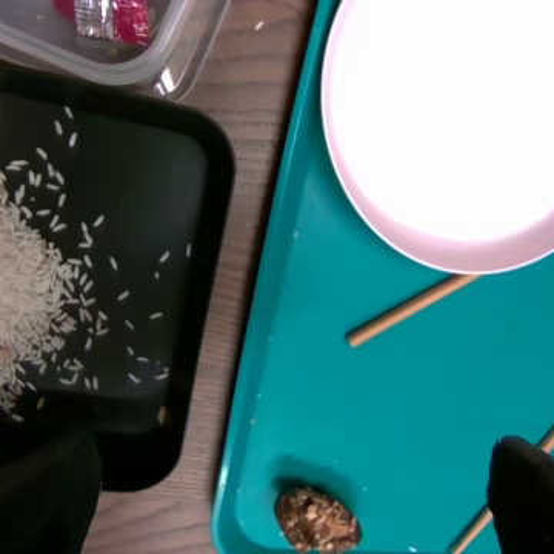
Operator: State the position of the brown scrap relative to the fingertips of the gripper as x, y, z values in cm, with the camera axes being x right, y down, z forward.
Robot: (1.2, 10.7, 19.4)
